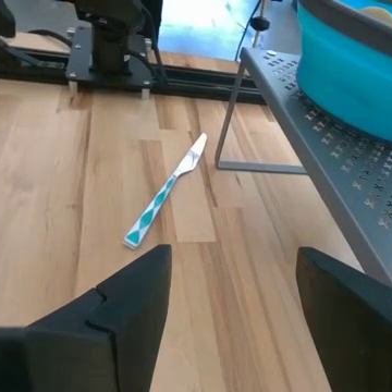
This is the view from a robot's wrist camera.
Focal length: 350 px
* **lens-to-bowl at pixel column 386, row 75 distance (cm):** 21.1
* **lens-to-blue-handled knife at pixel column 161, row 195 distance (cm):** 39.2
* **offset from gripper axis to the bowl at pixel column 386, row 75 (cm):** 9.6 to the right; 5.1 up
